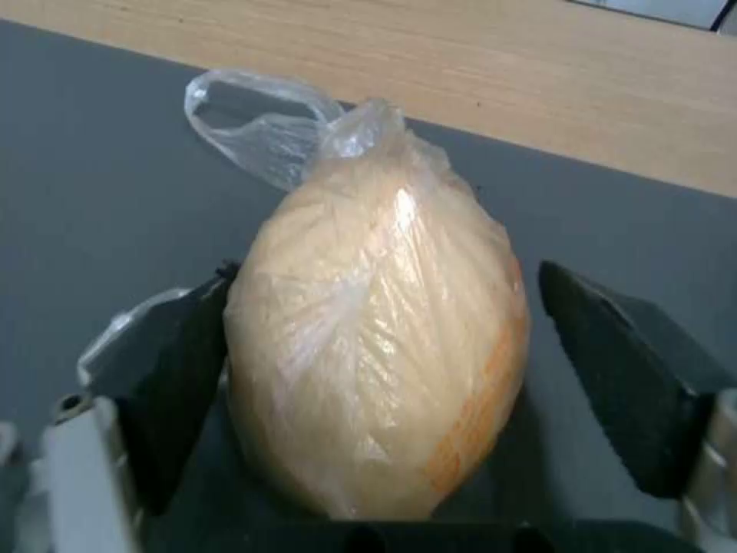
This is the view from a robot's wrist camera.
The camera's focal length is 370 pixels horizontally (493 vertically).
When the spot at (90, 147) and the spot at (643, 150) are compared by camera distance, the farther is the spot at (643, 150).
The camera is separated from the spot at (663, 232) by 17 centimeters.
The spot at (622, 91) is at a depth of 26 centimeters.
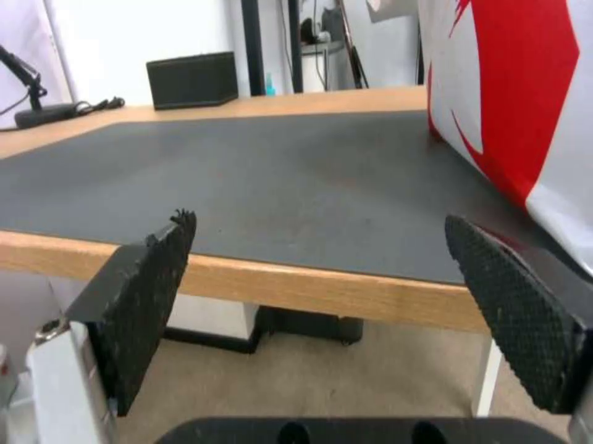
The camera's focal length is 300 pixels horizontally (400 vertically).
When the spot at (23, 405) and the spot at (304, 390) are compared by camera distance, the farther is the spot at (304, 390).
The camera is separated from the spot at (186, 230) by 12 centimeters.
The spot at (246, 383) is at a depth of 110 centimeters.
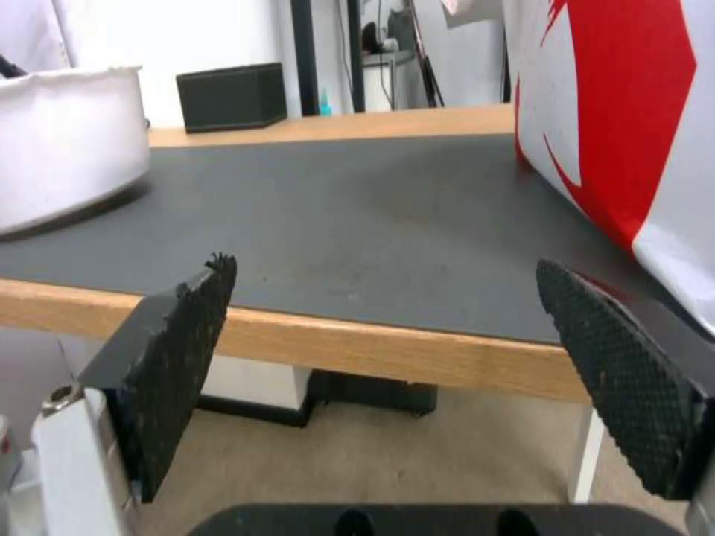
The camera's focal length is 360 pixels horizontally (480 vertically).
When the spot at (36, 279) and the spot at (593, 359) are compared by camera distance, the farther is the spot at (36, 279).
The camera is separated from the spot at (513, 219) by 30 centimeters.
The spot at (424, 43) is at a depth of 287 centimeters.
